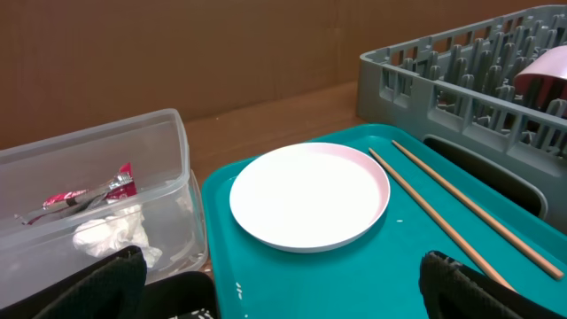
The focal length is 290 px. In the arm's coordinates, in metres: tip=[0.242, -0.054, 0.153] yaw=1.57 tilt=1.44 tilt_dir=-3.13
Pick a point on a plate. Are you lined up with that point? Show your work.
Plate: pixel (310, 191)
Where the gripper would land if it went straight down: below the image
Gap right in the image: about 0.015 m
Gap up in the image: about 0.210 m
Image right, in the arm's axes = (cos(yaw), sin(yaw)) = (cos(1.57), sin(1.57)) = (0.001, 1.000)
Image up, in the arm's axes = (-sin(yaw), cos(yaw)) = (-1.000, 0.001)
Move = gap right * image right + gap up * image up = 0.015 * (0.001, 1.000) + 0.210 * (-1.000, 0.001) = (-0.210, 0.015) m
Target = tip + move = (0.242, -0.054) + (-0.210, 0.015) = (0.032, -0.039) m
Distance to move = sqrt((-0.210)^2 + 0.015^2) = 0.211 m
Lined up (within 0.02 m)? 0.211 >= 0.02, so no
